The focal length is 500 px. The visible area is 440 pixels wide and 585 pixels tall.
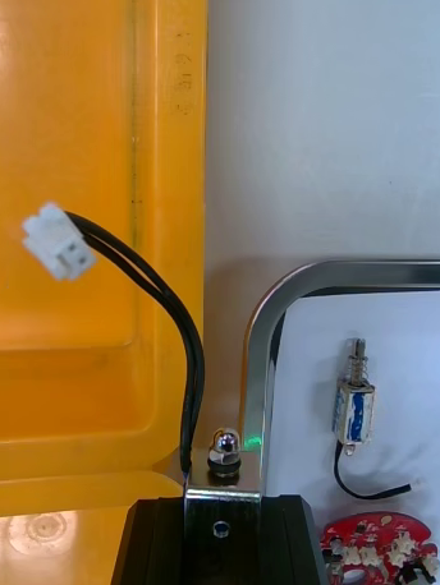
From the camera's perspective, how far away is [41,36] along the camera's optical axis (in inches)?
7.56

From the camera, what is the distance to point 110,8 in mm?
193

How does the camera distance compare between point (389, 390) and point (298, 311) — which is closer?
point (298, 311)

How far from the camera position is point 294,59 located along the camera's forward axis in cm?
21.3

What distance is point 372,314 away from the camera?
0.818 ft

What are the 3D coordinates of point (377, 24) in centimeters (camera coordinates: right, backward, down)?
(6.9, -21.5, -11.8)

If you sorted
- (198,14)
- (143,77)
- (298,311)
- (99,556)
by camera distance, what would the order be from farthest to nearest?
(99,556)
(298,311)
(143,77)
(198,14)

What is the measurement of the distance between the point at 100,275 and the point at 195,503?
0.145 metres

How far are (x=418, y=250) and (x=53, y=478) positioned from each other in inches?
7.59

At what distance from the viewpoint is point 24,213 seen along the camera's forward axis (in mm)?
210

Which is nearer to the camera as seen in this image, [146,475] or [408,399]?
[146,475]

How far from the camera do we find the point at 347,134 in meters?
0.226

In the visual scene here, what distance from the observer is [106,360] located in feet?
0.728

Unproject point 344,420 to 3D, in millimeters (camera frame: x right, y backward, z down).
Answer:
(62, -251, 64)

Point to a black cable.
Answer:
(179, 316)

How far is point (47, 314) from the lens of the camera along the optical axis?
0.224m

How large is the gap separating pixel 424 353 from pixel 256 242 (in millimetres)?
109

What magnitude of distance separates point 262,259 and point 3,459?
0.134 meters
